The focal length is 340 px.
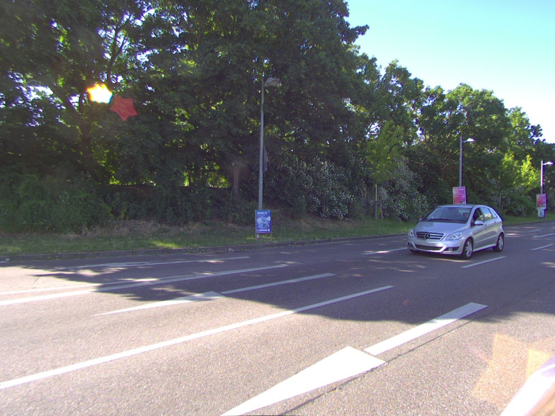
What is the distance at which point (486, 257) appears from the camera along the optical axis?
10210 mm

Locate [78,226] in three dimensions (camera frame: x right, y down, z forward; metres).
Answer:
(-7.02, 0.64, 11.95)

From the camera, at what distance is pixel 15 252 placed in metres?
9.04

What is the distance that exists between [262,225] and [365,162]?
50.0 ft

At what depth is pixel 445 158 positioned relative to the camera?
3152 centimetres

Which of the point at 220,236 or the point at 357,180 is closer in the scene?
the point at 220,236

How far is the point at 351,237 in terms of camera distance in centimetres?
1557

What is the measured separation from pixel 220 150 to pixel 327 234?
620 cm

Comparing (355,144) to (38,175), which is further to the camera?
(355,144)

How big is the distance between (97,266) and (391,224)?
17442mm

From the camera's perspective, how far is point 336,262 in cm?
930

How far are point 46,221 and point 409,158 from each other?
76.9 ft

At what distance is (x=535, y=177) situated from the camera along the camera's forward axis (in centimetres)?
4341

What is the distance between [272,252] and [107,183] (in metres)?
9.85

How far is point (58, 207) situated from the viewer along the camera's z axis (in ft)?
39.0

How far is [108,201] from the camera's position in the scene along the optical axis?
13.4 m

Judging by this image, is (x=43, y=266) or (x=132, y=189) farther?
(x=132, y=189)

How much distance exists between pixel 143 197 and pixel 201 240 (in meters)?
4.86

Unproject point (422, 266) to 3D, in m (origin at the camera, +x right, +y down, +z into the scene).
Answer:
(3.60, 1.41, 8.72)

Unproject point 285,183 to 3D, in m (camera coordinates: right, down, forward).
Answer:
(0.46, -1.37, 19.68)

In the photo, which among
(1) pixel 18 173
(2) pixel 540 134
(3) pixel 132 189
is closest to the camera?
(1) pixel 18 173

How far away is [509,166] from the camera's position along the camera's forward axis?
1439 inches

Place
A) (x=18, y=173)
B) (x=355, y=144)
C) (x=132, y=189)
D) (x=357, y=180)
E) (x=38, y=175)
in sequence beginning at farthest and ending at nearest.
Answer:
(x=355, y=144) > (x=357, y=180) > (x=132, y=189) > (x=38, y=175) > (x=18, y=173)
